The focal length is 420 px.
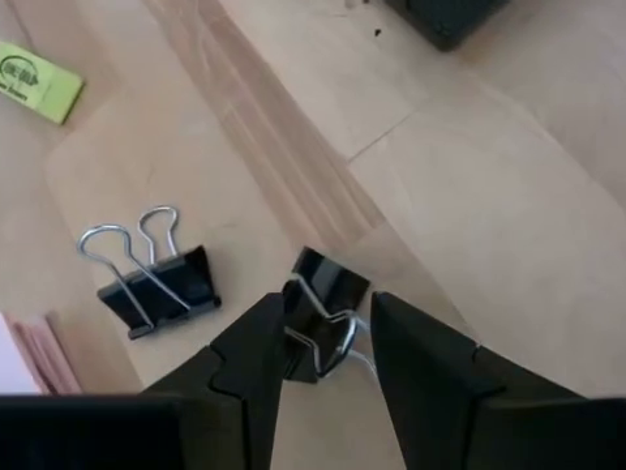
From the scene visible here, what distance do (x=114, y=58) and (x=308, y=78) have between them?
7.9 cm

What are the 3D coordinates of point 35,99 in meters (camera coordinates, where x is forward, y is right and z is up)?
(0.156, -0.108, 0.053)

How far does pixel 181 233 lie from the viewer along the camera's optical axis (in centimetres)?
13.9

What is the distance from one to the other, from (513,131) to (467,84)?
19 millimetres

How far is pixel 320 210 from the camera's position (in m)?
0.128

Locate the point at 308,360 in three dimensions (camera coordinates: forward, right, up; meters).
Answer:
(0.119, -0.002, -0.035)

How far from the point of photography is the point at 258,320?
85 millimetres

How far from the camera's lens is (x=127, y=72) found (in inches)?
6.04

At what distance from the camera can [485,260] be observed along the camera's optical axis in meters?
0.115

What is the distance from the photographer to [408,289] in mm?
119

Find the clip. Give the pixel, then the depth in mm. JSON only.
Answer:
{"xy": [320, 317], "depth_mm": 118}

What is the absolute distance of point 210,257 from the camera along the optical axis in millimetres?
135

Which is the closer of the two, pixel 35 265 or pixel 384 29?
pixel 384 29

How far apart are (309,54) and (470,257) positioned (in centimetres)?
8.0

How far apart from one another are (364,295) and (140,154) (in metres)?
0.093

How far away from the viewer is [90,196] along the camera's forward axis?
5.90 inches

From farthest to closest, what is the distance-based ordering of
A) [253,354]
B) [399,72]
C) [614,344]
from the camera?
[399,72] → [614,344] → [253,354]

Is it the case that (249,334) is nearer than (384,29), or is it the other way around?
(249,334)
